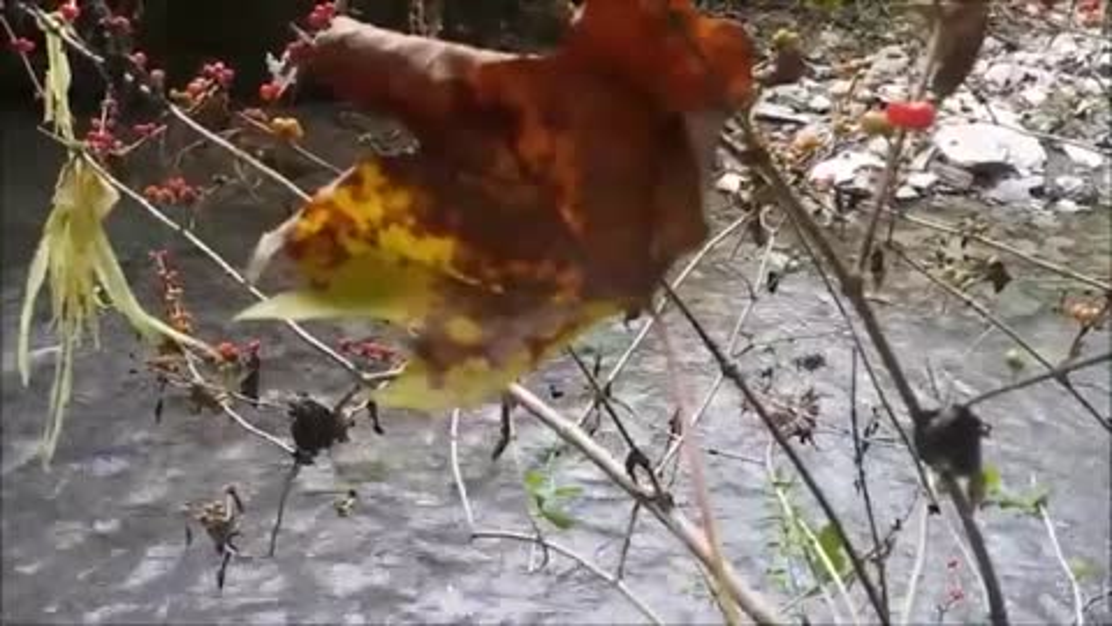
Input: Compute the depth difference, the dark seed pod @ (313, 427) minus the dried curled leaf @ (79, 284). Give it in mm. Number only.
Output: 233
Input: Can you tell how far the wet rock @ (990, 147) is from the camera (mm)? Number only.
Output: 4428
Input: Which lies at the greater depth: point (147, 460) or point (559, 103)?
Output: point (147, 460)
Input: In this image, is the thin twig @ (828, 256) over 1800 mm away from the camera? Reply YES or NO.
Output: NO
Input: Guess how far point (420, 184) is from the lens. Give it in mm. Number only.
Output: 890
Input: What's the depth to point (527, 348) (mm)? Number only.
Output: 891
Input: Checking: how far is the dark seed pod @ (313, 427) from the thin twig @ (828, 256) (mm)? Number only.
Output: 410
